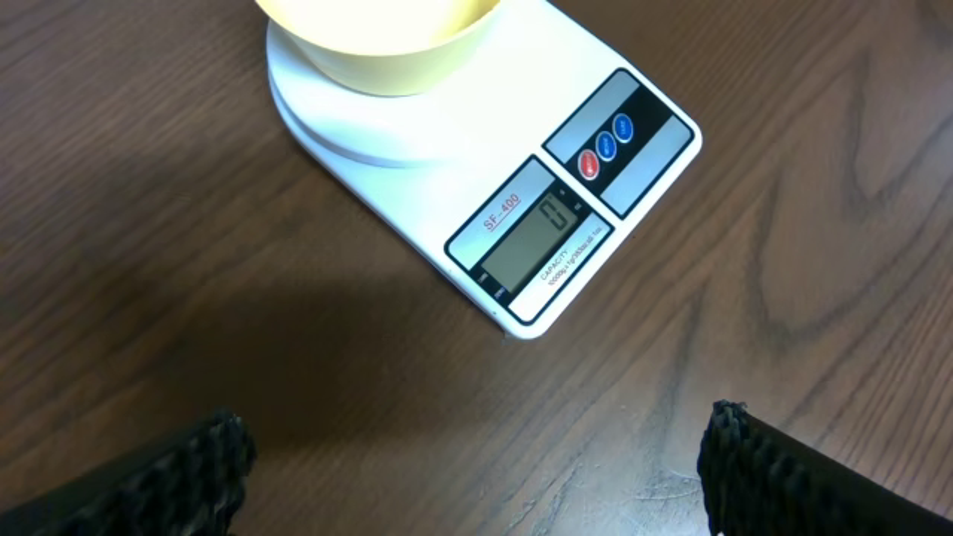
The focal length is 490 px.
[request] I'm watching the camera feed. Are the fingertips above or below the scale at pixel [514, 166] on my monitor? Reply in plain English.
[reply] The fingertips appear below the scale at pixel [514, 166] in the shot.
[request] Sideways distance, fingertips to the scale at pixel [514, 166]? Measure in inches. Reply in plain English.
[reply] Estimate: 0.7 inches right.
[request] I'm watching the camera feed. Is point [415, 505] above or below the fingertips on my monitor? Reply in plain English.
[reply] Point [415, 505] appears below the fingertips in the picture.
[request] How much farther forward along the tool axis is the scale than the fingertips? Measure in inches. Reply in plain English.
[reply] About 6.5 inches along the axis.
